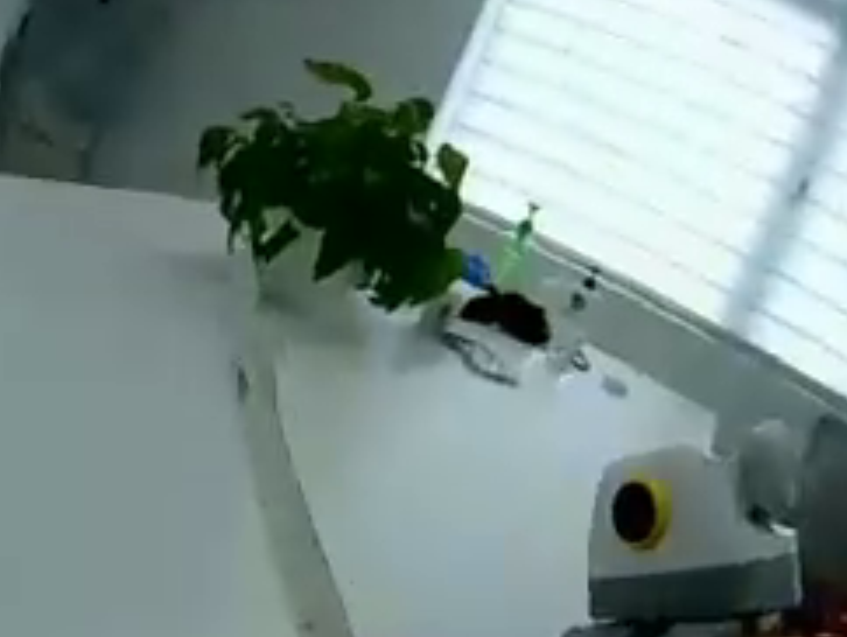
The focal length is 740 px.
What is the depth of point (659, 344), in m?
2.155
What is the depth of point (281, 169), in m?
0.903
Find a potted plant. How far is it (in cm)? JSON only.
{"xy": [344, 197], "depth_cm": 87.1}
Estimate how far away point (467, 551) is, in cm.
56.1
